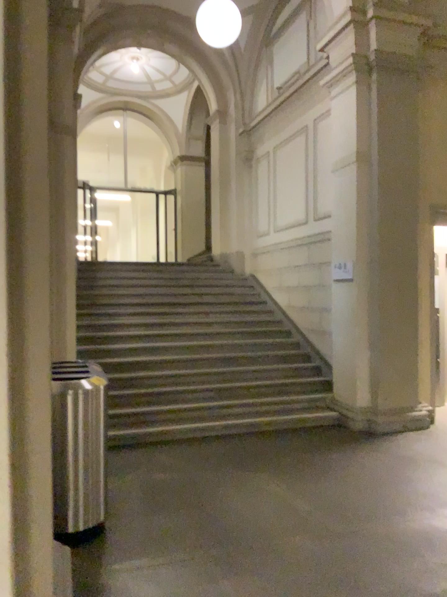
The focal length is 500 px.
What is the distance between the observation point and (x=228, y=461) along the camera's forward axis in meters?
4.65

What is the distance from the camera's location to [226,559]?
9.58 feet

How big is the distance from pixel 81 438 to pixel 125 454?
6.28ft

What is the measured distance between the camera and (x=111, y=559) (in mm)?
2945

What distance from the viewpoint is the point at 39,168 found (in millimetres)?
2080

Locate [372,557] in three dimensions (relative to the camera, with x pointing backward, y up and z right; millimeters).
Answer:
(-2953, -1537, 875)

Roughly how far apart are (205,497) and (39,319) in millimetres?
2356

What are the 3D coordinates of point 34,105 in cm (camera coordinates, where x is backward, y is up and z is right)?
(-208, 80, -79)

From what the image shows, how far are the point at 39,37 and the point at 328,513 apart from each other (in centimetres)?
334

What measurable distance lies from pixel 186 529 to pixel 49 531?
140 cm

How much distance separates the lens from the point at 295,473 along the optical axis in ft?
14.2

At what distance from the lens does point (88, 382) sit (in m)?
3.23

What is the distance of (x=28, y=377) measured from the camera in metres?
2.08

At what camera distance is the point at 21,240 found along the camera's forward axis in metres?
2.06

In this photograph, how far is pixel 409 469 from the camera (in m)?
4.43

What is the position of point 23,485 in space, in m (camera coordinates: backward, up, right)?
(-2.09, -0.79, -0.84)
